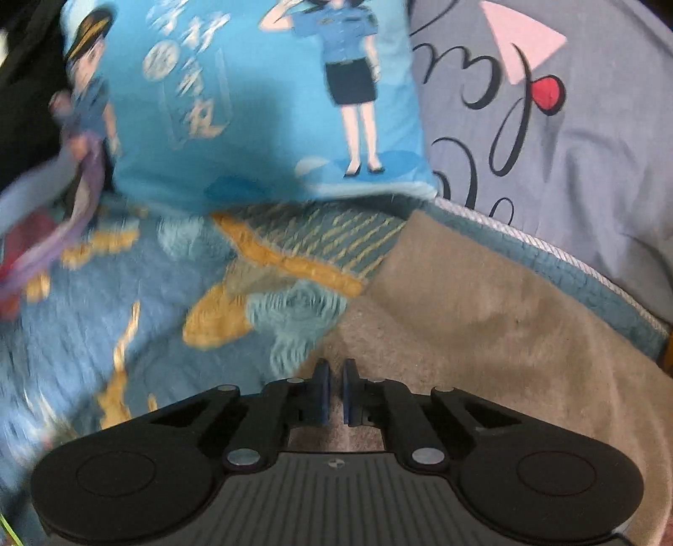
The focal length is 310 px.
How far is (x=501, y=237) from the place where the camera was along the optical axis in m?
0.311

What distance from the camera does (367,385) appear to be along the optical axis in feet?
0.313

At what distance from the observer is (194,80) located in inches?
8.09

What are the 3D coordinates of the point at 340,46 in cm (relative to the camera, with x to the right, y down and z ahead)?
(0.3, -22.5, 22.1)

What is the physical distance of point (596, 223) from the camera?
0.258 m

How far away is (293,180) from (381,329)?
6.89 inches

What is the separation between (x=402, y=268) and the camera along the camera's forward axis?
0.218 m

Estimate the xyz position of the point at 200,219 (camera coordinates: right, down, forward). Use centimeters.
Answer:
(-14.5, -7.7, 30.3)

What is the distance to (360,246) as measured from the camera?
0.951 ft

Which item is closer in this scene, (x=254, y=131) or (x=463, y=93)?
(x=254, y=131)

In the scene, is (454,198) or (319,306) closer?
(319,306)

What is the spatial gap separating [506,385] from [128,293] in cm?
31.1

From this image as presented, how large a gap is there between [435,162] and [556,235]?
0.169 m

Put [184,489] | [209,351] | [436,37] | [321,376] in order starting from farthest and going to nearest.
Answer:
[436,37] > [209,351] > [321,376] > [184,489]

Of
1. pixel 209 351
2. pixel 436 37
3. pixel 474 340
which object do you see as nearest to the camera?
pixel 474 340

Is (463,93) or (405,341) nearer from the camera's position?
(405,341)

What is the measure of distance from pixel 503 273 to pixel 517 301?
3.0cm

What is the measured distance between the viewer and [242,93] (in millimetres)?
221

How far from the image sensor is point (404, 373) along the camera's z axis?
0.564 feet

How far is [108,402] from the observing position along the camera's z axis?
0.198m

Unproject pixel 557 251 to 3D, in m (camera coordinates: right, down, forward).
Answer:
(0.251, -0.046, 0.289)

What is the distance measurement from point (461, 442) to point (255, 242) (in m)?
0.293

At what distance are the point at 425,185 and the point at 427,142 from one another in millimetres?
56
